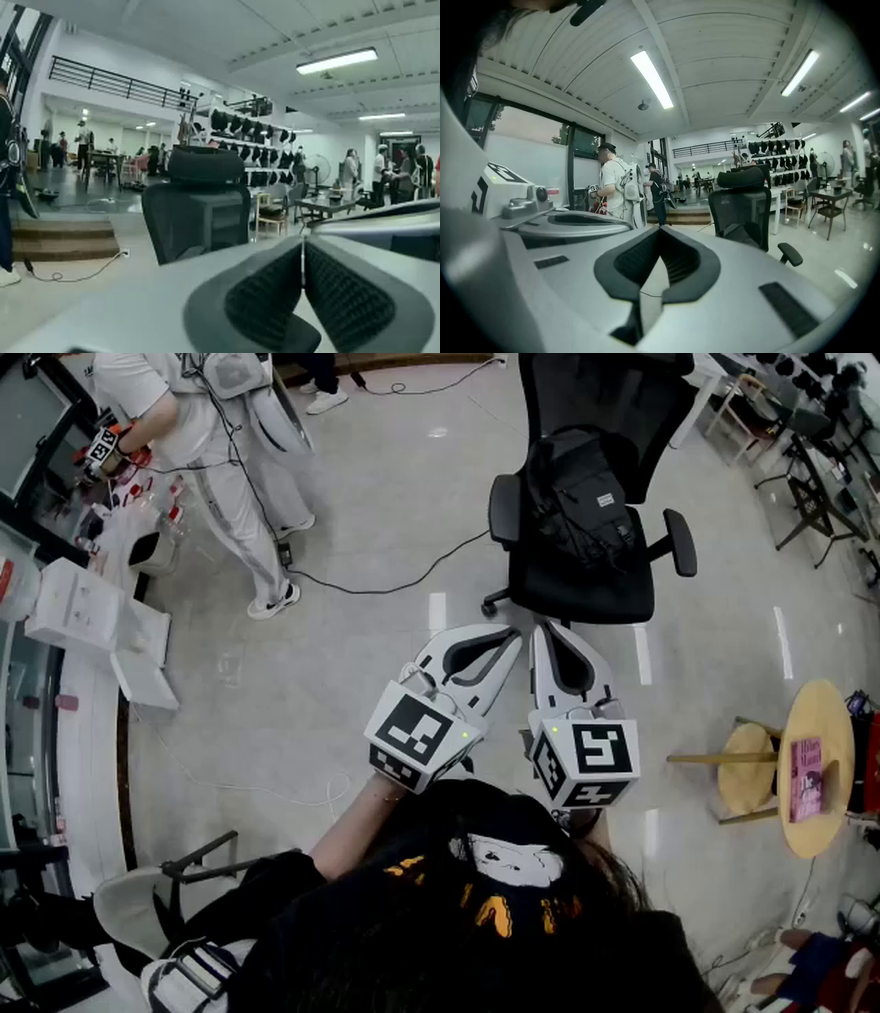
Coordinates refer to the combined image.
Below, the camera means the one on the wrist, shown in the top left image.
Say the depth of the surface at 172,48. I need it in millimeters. roughly 2891 mm
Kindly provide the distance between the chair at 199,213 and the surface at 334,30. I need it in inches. roughly 96.5 in
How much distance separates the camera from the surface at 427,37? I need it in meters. roughly 1.250 m
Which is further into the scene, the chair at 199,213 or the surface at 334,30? the surface at 334,30
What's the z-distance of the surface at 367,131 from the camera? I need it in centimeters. roughly 379.3 cm
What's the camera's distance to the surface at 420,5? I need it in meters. roughly 0.911 m
